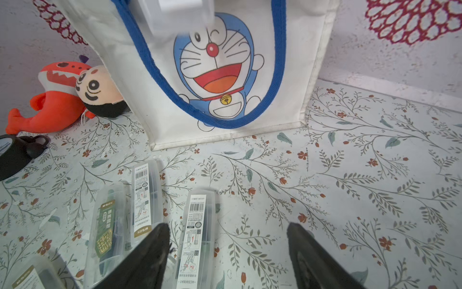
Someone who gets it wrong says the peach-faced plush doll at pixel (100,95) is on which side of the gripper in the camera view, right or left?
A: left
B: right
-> B: right
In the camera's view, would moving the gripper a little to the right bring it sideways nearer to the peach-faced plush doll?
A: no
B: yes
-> A: no
